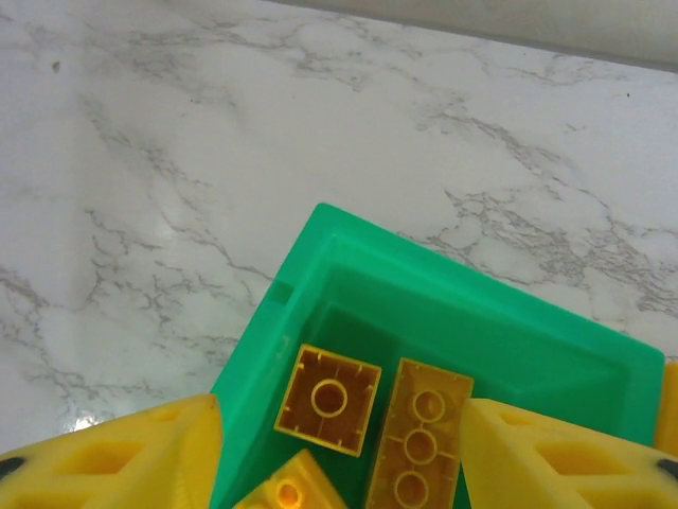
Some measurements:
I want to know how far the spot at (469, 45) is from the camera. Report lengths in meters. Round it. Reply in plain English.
The distance from the camera to the spot at (469, 45) is 0.28m.
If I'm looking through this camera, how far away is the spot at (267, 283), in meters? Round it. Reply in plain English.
The depth of the spot at (267, 283) is 0.21m.
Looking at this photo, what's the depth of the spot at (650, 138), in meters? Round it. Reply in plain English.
Relative to the camera, the spot at (650, 138) sits at a depth of 0.26m.
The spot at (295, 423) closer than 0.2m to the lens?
Yes.
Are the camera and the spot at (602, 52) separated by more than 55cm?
No.
